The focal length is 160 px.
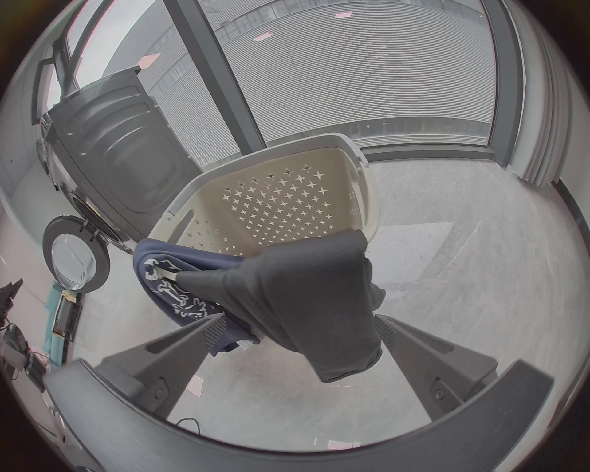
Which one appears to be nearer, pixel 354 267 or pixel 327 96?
pixel 354 267

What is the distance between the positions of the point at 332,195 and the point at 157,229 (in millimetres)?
379

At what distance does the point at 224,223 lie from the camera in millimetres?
429

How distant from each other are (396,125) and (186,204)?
40.16 inches

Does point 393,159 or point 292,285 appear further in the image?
point 393,159

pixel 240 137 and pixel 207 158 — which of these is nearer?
pixel 240 137

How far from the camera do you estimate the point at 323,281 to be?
0.329ft

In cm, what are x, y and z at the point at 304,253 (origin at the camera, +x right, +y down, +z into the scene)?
(0.6, 1.1, 10.1)

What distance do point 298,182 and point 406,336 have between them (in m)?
0.322

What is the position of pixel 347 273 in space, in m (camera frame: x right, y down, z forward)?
(0.032, 0.023, 0.094)

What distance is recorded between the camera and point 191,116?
2.378ft

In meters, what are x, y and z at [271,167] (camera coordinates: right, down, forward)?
(-0.050, -0.142, 0.313)

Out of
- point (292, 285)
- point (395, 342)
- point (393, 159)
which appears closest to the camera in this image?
point (395, 342)

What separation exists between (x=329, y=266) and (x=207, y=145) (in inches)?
46.40

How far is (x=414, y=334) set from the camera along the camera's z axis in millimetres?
62

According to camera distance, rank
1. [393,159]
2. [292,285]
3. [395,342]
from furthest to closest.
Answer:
[393,159]
[292,285]
[395,342]

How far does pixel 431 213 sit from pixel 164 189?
0.977 metres

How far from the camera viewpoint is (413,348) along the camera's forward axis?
56 mm

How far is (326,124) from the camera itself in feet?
2.449

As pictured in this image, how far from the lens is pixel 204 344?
7.1cm

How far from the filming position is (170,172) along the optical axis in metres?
0.465

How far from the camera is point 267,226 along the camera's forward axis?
46.6cm

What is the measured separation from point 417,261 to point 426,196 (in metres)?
0.322
